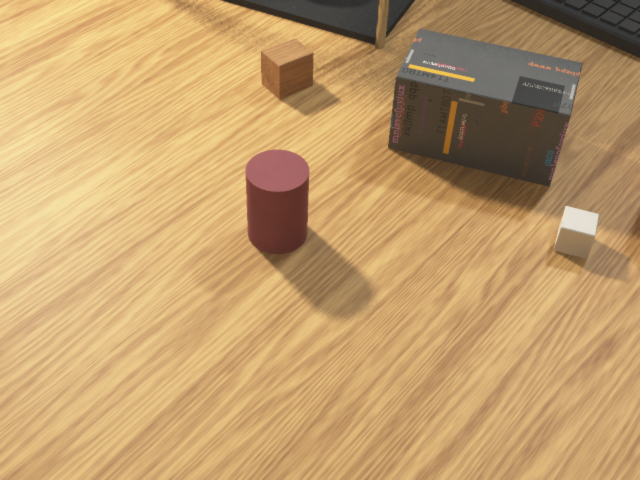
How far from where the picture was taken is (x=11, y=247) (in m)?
0.609

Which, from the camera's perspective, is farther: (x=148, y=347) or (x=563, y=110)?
(x=563, y=110)

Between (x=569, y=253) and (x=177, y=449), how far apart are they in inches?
11.96

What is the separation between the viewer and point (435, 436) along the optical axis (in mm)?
515

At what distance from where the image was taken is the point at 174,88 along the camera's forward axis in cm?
74.3

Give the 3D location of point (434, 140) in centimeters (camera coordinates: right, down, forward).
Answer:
(8.8, -7.7, 67.6)

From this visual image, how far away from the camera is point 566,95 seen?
25.10 inches

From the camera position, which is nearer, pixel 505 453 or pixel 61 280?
pixel 505 453

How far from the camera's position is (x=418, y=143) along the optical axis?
0.683 metres

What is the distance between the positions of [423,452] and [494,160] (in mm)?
256

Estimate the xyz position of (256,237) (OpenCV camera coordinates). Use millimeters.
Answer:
(-44, -2, 608)

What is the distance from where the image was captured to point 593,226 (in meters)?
0.608

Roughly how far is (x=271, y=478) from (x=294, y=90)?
0.359 m

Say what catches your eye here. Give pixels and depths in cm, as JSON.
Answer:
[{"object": "box", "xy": [483, 106], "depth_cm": 64.0}, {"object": "block", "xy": [576, 232], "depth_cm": 60.5}]

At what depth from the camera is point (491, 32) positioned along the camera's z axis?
819 millimetres

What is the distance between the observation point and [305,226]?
0.612 meters

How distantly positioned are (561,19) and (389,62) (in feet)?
0.595

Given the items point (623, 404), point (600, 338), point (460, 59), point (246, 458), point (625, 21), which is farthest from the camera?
point (625, 21)
